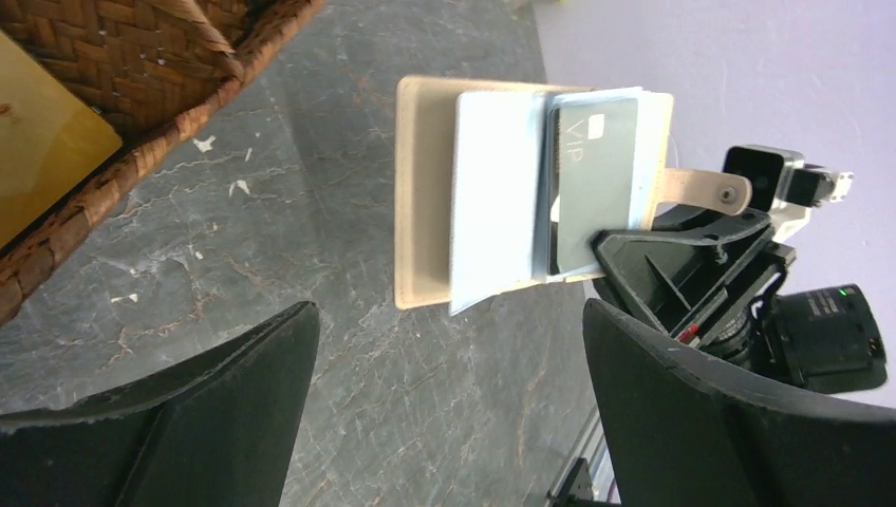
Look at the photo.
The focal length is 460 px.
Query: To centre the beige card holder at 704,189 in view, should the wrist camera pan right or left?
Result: Right.
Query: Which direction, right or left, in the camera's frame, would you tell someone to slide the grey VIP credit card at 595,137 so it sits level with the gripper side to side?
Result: Left.
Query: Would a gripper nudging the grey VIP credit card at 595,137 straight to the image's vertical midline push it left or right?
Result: Left.
